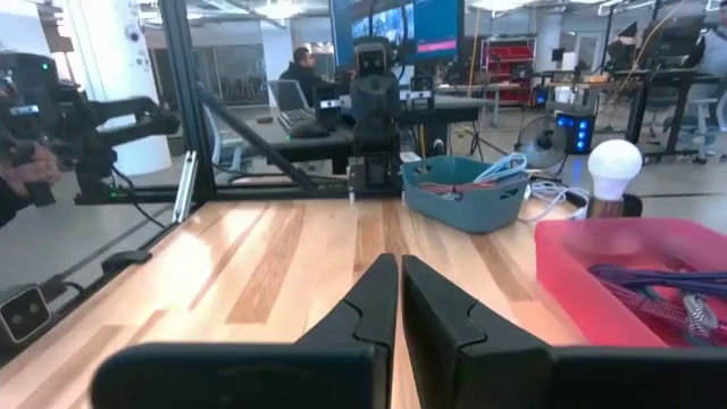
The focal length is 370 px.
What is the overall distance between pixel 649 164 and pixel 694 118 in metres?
0.85

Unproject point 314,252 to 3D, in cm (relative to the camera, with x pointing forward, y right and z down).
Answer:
(54.4, -7.3, 6.8)

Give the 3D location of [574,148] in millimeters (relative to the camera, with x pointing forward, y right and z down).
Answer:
(4702, 2680, -746)

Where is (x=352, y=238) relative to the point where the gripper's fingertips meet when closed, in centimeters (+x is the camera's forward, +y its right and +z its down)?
(47.8, -2.9, 3.1)

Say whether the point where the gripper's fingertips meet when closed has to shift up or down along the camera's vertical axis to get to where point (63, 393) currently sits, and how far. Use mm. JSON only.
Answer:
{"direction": "down", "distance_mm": 140}

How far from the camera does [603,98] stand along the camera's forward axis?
17.051 ft

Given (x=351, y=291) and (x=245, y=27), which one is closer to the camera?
(x=351, y=291)

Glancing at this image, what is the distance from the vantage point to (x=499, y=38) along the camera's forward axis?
5.16 metres

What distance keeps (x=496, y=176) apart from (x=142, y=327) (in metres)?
0.54

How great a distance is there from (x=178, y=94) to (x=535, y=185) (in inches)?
28.09

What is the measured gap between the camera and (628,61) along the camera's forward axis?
177.37 inches

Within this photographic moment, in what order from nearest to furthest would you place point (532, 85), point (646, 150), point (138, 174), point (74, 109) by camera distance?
point (74, 109) → point (138, 174) → point (646, 150) → point (532, 85)

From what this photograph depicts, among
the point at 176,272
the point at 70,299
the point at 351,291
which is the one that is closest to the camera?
the point at 351,291

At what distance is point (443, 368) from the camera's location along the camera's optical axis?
67mm

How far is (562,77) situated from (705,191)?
245.1 cm

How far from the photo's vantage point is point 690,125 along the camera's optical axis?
14.311ft

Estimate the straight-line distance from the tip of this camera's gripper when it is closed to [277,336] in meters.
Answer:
0.30

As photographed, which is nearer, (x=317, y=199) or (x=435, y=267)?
(x=435, y=267)

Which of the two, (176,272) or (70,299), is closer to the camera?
(70,299)

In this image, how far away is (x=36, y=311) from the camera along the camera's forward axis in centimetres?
37.7

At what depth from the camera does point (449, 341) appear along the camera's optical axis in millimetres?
63

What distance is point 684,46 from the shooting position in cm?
392.9

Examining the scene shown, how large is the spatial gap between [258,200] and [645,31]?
5.20 metres

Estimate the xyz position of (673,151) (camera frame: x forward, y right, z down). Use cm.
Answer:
(424.0, 356.4, -63.5)

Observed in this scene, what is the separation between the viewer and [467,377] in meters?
0.06

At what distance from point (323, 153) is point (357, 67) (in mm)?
477

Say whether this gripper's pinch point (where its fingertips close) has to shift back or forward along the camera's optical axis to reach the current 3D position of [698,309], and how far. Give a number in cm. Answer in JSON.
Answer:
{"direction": "forward", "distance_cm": 19.6}
